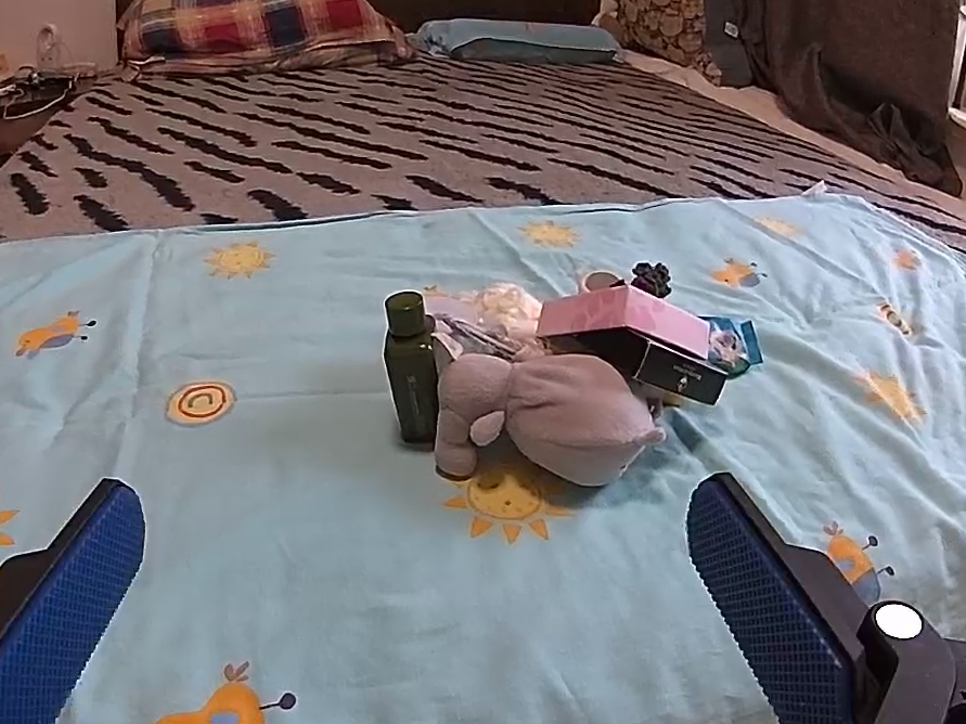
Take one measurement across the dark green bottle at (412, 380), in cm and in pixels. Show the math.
True size ≈ 8.3 cm
Edges: (402, 292), (419, 442)
Apparent size = √((419 - 402)² + (442 - 292)²) = 151 px
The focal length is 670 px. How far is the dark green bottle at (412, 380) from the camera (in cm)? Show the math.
Depth = focal length · true size / apparent size = 670 · 8.3 / 151 = 36.8 cm
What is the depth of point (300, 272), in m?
0.55
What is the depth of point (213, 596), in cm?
26.1
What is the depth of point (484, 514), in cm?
31.2
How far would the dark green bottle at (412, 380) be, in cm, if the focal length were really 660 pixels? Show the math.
Depth = focal length · true size / apparent size = 660 · 8.3 / 151 = 36.3 cm
